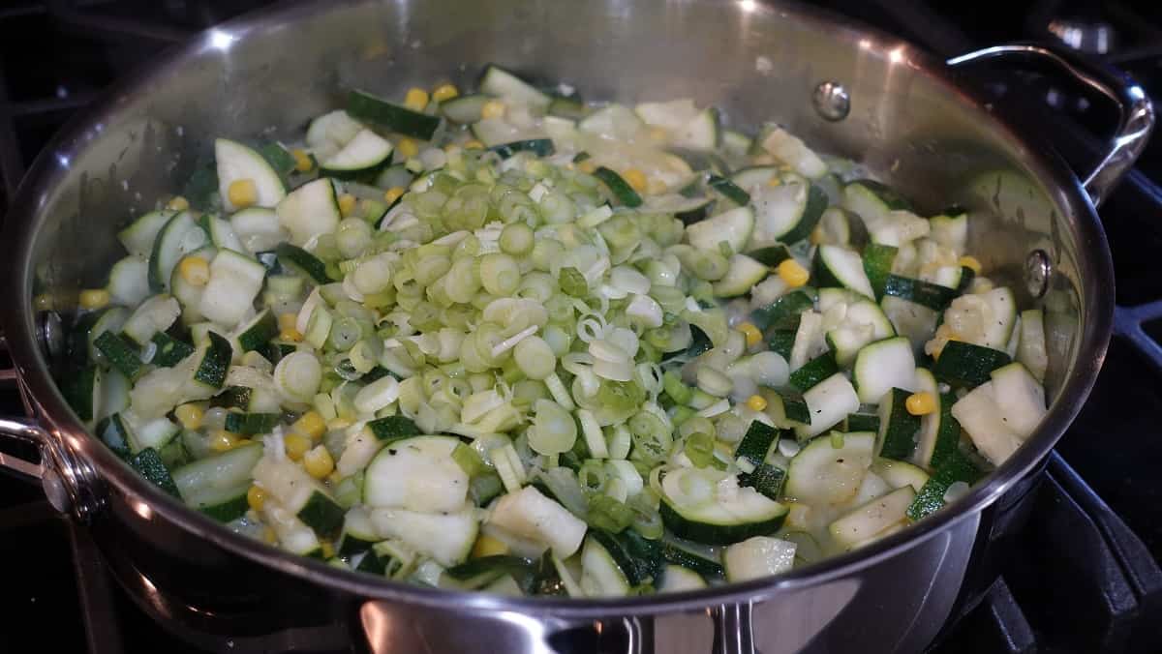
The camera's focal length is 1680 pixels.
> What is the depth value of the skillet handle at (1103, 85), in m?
The depth is 0.518m.
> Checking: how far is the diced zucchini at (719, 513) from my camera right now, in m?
It's about 0.465m away.
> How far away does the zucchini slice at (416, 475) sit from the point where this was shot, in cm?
46.2cm from the camera.
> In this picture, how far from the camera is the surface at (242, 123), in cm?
That's 60.0cm.
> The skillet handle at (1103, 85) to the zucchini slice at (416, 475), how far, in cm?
Roughly 24.3cm in a straight line.
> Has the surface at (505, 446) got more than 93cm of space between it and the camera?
No.
